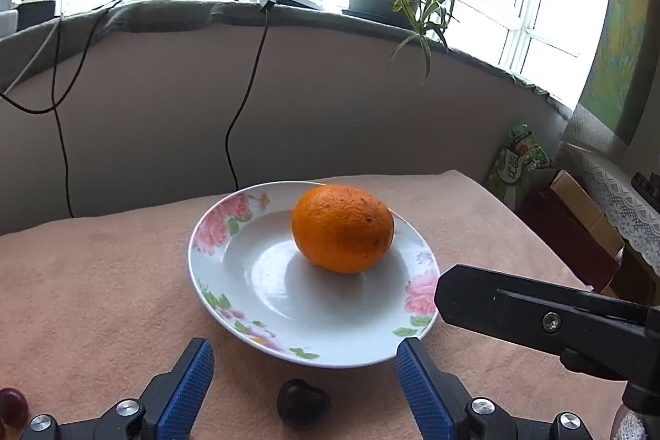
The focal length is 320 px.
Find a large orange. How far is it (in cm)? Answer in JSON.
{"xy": [342, 227], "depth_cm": 20.4}
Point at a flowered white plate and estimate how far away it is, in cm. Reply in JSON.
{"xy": [295, 310], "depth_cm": 21.4}
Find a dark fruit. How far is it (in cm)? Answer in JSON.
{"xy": [301, 403], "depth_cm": 15.3}
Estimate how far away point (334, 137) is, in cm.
48.6
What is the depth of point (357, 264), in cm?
21.4
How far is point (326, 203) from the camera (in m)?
0.213
